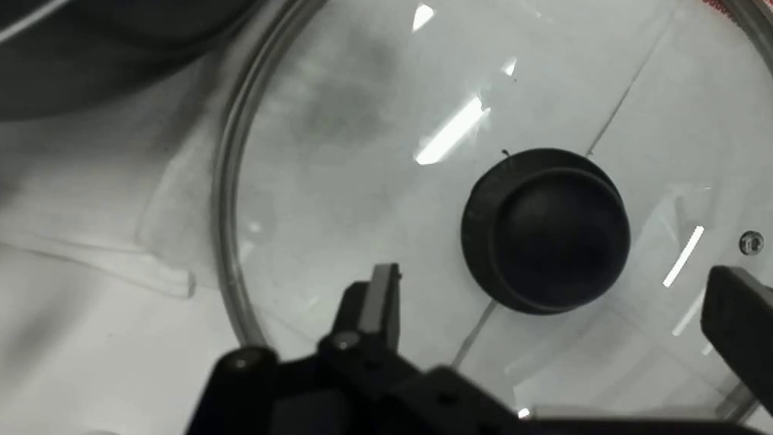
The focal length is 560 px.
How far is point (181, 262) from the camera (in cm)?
23.2
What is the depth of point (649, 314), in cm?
24.4
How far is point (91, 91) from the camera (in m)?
0.18
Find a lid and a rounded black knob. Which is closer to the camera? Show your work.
Lid: at (520, 127), depth ≈ 23.4 cm
Rounded black knob: at (543, 224), depth ≈ 19.0 cm
Depths: 19.0 < 23.4
Closer: rounded black knob
